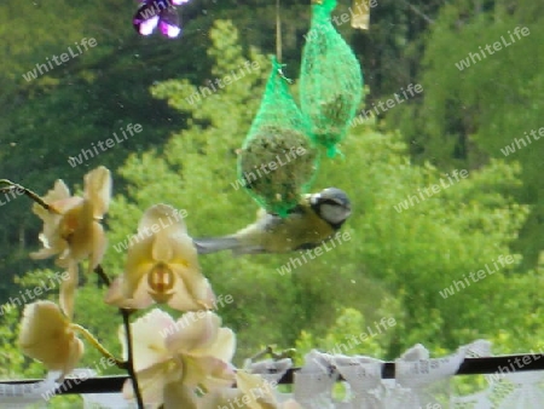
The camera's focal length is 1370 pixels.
(1) length the blue tit @ <287, 229> please
[A] 11 centimeters [B] 2 centimeters [C] 6 centimeters [D] 3 centimeters
Solution: A
(2) How far back from the lens is the blue tit @ <287, 229>?
[A] 97 centimeters [B] 318 centimeters [C] 176 centimeters [D] 575 centimeters
Solution: A
